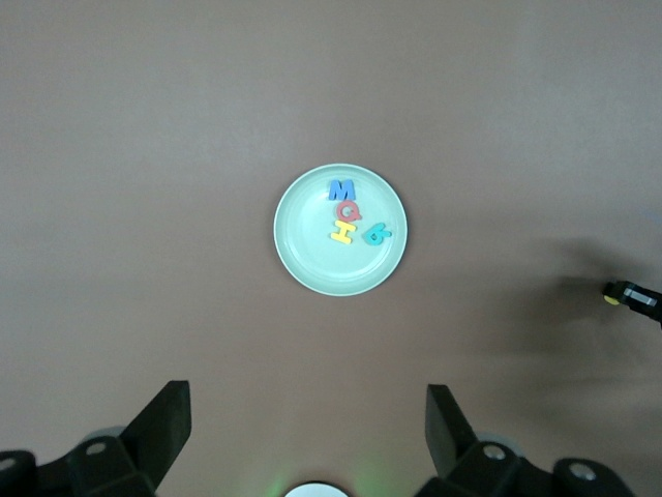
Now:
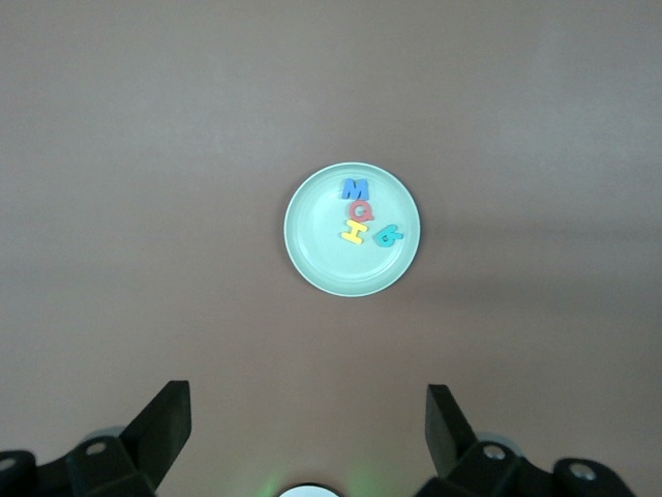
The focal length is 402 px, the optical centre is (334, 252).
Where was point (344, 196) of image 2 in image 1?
[331, 197]
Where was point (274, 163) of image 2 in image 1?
[261, 168]
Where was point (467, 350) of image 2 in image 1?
[462, 344]
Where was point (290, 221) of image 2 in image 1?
[279, 224]
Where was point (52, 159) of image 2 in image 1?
[49, 177]
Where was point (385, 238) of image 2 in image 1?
[374, 237]
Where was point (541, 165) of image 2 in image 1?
[525, 155]
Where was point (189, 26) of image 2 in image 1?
[172, 41]
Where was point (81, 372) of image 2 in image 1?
[88, 380]
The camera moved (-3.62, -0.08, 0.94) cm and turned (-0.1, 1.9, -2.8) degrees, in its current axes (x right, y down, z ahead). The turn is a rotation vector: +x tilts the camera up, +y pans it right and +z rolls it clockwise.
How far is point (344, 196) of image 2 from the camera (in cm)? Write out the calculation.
In image 1: (331, 197)
Lens distortion: small
Corrected for the turn = (331, 197) rotated by (0.1, -1.9, 2.8) degrees = (320, 196)
Parallax in x = 320 - 344 = -24 px
Pixels from centre = 320 - 334 = -14 px
Depth = (focal length * move right - pixels from centre * move ahead) / parallax = (402 * (-3.62) - (-14) * 0.94) / (-24) = (-1455.24 - (-13.16)) / (-24) = -1442.08 / (-24) = 60.1 cm
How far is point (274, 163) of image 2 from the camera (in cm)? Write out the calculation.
In image 1: (261, 168)
Lens distortion: small
Corrected for the turn = (261, 168) rotated by (0.1, -1.9, 2.8) degrees = (251, 163)
Parallax in x = 251 - 274 = -23 px
Pixels from centre = 251 - 334 = -83 px
Depth = (focal length * move right - pixels from centre * move ahead) / parallax = (402 * (-3.62) - (-83) * 0.94) / (-23) = (-1455.24 - (-78.02)) / (-23) = -1377.22 / (-23) = 59.9 cm
